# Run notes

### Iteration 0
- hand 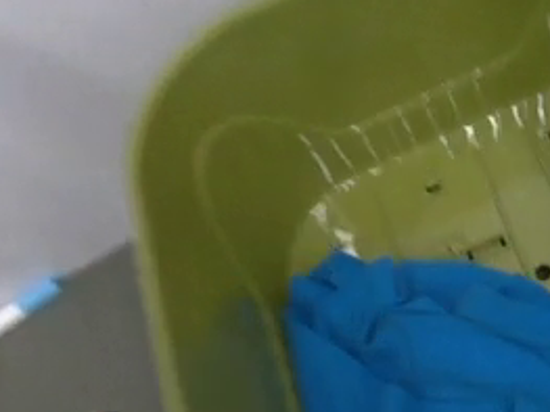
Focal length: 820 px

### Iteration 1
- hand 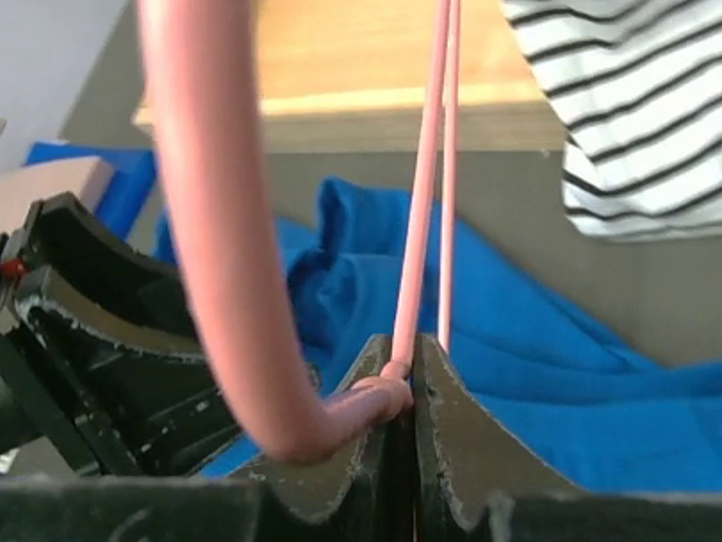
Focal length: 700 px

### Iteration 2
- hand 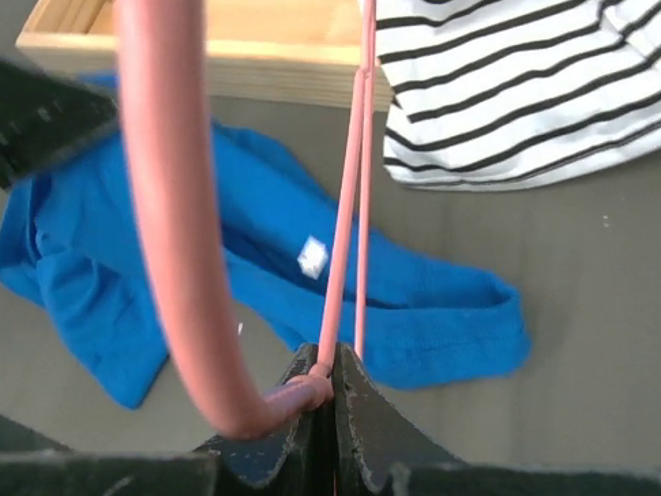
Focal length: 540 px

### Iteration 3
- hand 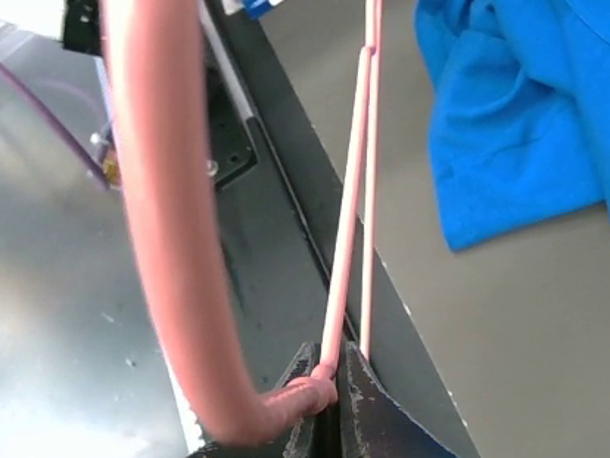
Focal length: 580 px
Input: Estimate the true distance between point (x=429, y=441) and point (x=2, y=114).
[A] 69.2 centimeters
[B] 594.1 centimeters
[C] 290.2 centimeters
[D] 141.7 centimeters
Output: [A]
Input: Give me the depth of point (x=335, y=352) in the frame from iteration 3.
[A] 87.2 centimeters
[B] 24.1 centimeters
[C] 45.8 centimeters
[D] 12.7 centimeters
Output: [D]
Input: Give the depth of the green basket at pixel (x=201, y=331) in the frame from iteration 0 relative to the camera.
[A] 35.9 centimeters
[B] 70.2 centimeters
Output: [A]
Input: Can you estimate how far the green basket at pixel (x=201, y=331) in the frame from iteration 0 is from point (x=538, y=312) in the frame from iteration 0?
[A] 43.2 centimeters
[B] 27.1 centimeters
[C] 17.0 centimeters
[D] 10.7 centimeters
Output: [C]
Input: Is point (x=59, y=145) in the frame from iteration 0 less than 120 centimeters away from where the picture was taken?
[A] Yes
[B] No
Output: [A]
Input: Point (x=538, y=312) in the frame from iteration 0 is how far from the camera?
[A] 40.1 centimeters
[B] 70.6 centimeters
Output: [A]
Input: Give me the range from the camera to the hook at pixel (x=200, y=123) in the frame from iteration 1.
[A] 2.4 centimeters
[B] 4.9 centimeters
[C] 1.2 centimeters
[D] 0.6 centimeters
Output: [B]
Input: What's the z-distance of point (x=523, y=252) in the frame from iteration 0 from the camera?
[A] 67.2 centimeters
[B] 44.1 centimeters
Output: [B]
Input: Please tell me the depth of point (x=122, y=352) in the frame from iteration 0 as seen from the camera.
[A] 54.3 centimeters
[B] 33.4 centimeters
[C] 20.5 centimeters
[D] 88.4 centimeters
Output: [A]
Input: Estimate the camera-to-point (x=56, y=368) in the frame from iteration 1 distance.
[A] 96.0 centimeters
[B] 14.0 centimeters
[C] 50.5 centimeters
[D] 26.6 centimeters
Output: [D]
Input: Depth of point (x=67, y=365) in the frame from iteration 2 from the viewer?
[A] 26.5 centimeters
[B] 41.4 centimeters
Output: [B]
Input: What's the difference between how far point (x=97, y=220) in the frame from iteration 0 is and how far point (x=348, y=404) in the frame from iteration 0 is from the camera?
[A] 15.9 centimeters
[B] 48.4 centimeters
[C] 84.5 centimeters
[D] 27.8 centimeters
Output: [A]
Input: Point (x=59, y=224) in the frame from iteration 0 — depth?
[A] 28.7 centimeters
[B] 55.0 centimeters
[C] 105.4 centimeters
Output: [B]
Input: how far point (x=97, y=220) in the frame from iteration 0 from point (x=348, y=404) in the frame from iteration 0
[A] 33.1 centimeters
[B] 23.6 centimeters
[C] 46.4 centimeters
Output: [B]
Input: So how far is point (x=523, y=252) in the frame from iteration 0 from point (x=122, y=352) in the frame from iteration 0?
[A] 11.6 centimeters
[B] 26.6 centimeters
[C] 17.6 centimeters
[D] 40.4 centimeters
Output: [B]
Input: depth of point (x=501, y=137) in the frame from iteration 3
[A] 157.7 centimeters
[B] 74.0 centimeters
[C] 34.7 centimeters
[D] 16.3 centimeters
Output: [C]
